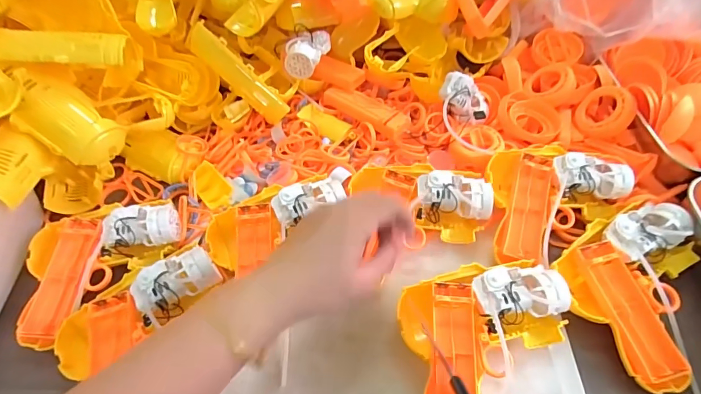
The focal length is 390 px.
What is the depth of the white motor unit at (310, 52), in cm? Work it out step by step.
Edges: (305, 32), (305, 79)
Actual span: about 5.6 cm
Apparent span = 79 - 32 = 47 px
Distance = focal length * actual span / apparent span = 390 * 5.6 / 47 = 46.5 cm
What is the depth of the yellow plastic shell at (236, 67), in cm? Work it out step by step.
Edges: (190, 29), (282, 118)
Actual span: about 14.1 cm
Apparent span = sqrt((282 - 190)^2 + (118 - 29)^2) = 128 px
Distance = focal length * actual span / apparent span = 390 * 14.1 / 128 = 43.0 cm
